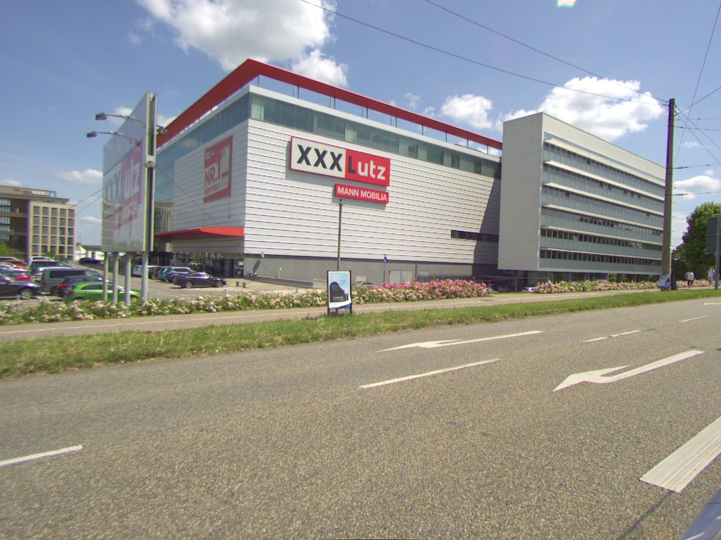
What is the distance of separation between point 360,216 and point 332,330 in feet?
200

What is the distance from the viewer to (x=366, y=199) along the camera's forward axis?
70495 mm

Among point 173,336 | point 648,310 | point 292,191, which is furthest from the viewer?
point 292,191

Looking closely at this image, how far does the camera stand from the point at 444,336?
9.75m

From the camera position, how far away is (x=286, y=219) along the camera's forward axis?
6238 centimetres

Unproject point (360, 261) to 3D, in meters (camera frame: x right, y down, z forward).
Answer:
(-0.01, -1.32, 70.48)

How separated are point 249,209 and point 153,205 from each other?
47.7 meters

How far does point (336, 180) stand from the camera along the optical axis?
6700cm

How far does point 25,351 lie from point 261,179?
5519 cm

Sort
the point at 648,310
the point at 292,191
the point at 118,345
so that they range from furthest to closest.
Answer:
the point at 292,191
the point at 648,310
the point at 118,345

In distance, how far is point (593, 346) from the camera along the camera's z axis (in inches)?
335

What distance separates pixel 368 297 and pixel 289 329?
7.83 m

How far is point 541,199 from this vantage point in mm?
70625

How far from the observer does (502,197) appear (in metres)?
76.2

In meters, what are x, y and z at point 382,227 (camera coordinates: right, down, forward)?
(3.56, -6.63, 72.66)

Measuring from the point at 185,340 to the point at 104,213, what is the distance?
1246 centimetres

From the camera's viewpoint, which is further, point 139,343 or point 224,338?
point 224,338

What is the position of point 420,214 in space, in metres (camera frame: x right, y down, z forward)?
(10.50, -9.38, 77.78)

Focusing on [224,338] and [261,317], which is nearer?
[224,338]

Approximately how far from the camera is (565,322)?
12.3 metres

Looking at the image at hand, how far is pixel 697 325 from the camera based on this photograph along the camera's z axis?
1192cm

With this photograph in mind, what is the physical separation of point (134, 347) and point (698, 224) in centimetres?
5343

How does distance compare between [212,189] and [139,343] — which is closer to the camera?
[139,343]
